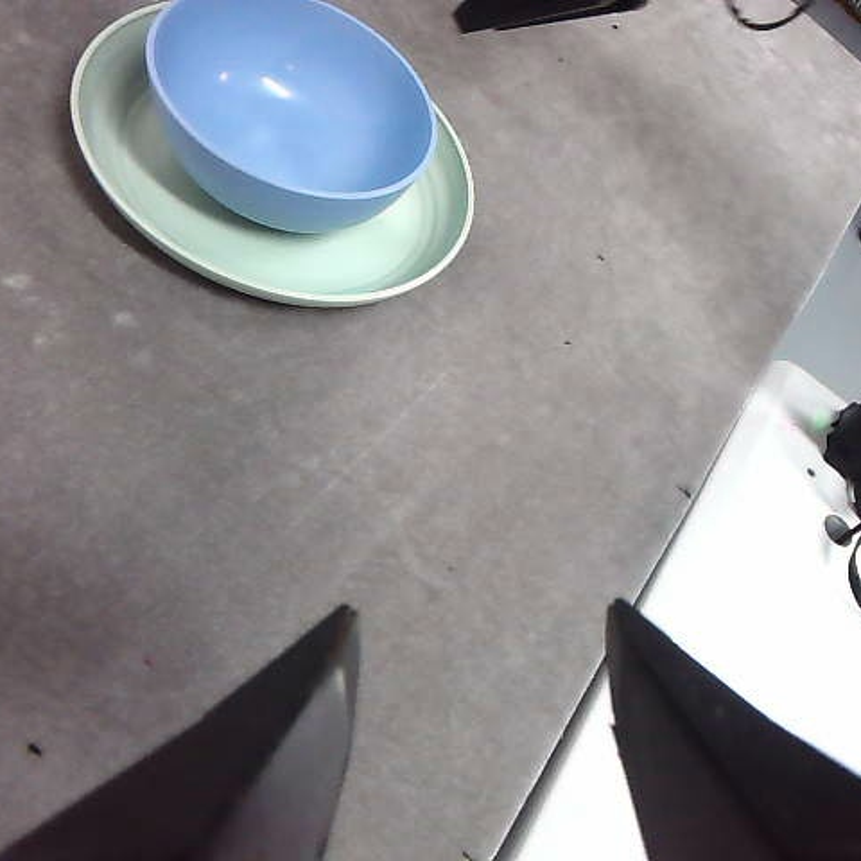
Input: Please report the distance between the fingertips and the bowl seen at (x=289, y=112).
Output: Around 39.1 cm
